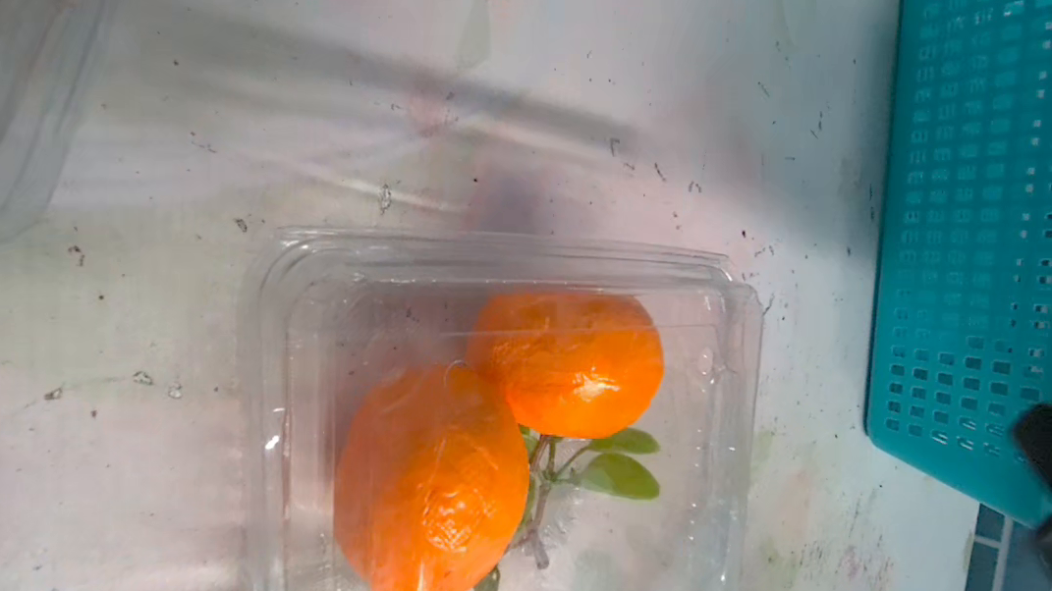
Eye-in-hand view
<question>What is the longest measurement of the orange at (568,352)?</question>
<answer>about 0.063 m</answer>
